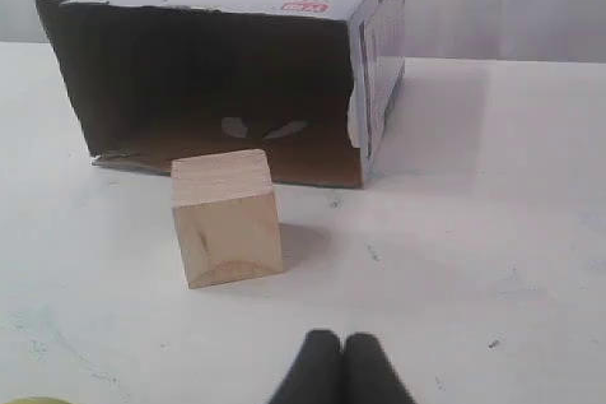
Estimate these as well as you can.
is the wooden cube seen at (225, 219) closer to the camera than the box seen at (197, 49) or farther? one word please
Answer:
closer
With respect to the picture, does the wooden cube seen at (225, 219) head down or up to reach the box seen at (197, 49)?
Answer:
up
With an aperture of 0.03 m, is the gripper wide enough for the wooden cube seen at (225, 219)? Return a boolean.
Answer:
false
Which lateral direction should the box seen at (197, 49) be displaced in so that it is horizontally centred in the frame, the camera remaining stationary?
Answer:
right
